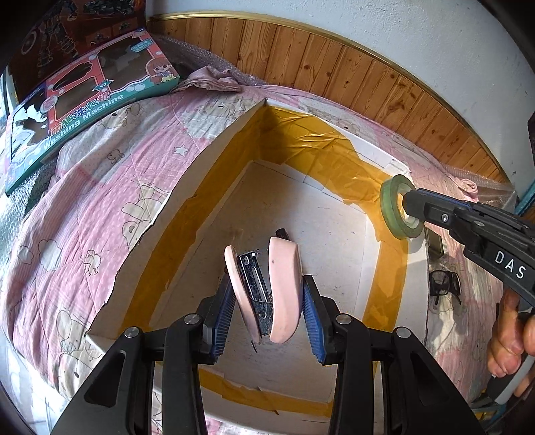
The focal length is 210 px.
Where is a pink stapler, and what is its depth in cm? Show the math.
Position in the image: (272, 313)
Opposite edges: (236, 300), (302, 279)
Span in pixels = √((302 − 236)² + (300 − 279)²) = 69 px
True span ≈ 3.7 cm
Depth = focal length × true span ÷ span in pixels = 210 × 3.7 ÷ 69 = 11.3 cm
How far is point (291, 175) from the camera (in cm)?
32.7
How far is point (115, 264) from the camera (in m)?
0.20
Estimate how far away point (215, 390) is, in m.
0.11
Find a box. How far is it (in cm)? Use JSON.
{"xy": [143, 74], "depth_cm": 30.3}
